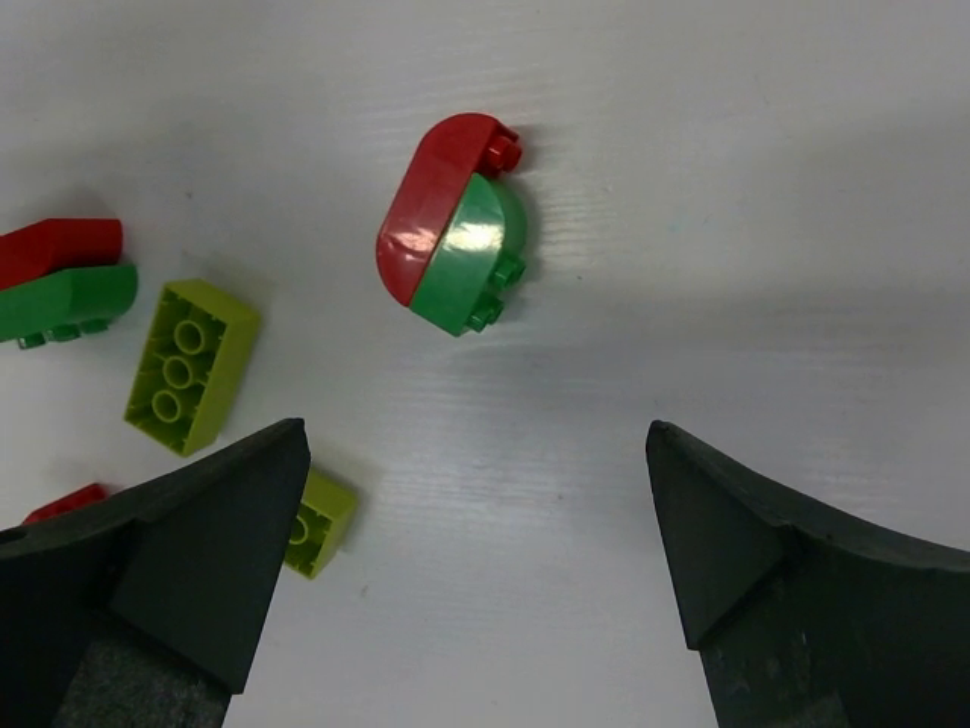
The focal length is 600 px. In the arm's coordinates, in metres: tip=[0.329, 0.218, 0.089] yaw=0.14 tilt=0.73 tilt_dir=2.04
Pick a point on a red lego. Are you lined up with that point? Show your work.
Red lego: pixel (49, 246)
Spot straight below the gripper: (538, 376)
Gap right in the image ≈ -0.176 m
Gap up in the image ≈ 0.047 m
Image right, in the arm's axes = (cos(yaw), sin(yaw)) = (cos(0.14), sin(0.14)) = (0.990, 0.140)
Image up, in the arm's axes = (-sin(yaw), cos(yaw)) = (-0.140, 0.990)
Move = gap right * image right + gap up * image up = -0.176 * (0.990, 0.140) + 0.047 * (-0.140, 0.990) = (-0.181, 0.022) m
Goal = tip + move = (0.329, 0.218) + (-0.181, 0.022) = (0.148, 0.240) m
Distance to move = sqrt((-0.181)^2 + 0.022^2) = 0.182 m
Lined up (within 0.02 m)? 0.182 >= 0.02, so no
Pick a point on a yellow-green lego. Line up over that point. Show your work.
Yellow-green lego: pixel (203, 329)
Spot straight below the gripper: (538, 376)
Gap right in the image ≈ -0.122 m
Gap up in the image ≈ 0.016 m
Image right, in the arm's axes = (cos(yaw), sin(yaw)) = (cos(0.14), sin(0.14)) = (0.990, 0.140)
Image up, in the arm's axes = (-sin(yaw), cos(yaw)) = (-0.140, 0.990)
Move = gap right * image right + gap up * image up = -0.122 * (0.990, 0.140) + 0.016 * (-0.140, 0.990) = (-0.123, -0.001) m
Goal = tip + move = (0.329, 0.218) + (-0.123, -0.001) = (0.206, 0.217) m
Distance to move = sqrt((-0.123)^2 + (-0.001)^2) = 0.123 m
Lined up before moving (within 0.02 m)? 0.123 >= 0.02, so no
